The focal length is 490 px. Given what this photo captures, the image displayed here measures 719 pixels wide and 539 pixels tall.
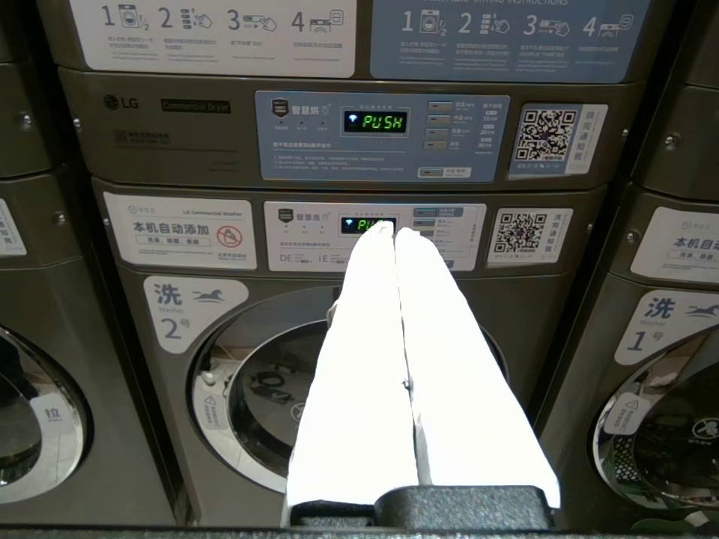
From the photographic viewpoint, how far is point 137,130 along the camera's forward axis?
1.816 ft

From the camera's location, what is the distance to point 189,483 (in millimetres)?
995

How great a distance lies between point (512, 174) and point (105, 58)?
0.48m

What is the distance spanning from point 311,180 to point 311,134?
5.8cm

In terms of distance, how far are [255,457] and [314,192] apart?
55.8cm

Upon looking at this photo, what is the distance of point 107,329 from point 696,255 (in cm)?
87.0

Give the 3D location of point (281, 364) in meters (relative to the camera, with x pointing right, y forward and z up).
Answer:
(-0.131, 0.802, -0.155)

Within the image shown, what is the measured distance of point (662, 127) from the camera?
0.60 meters

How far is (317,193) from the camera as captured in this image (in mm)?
602

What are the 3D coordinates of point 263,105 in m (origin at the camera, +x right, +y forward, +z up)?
(-0.107, 0.537, 0.179)

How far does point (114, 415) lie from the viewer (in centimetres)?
87.5

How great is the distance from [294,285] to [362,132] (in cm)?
23.7

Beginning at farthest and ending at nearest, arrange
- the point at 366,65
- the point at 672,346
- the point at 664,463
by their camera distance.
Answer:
the point at 664,463
the point at 672,346
the point at 366,65

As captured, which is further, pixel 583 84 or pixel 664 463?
pixel 664 463

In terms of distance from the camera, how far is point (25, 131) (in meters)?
0.58

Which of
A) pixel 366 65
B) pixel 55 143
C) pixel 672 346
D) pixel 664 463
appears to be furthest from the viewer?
pixel 664 463

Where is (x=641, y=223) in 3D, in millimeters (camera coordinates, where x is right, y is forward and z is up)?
(373, 660, 61)

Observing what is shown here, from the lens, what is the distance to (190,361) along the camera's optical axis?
77.3cm

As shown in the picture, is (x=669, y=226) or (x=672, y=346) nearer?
(x=669, y=226)

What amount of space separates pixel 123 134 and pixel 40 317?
1.153 ft

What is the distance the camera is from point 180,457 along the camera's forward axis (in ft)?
3.10

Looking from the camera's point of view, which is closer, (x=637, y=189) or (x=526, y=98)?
(x=526, y=98)

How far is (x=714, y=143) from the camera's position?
0.58m
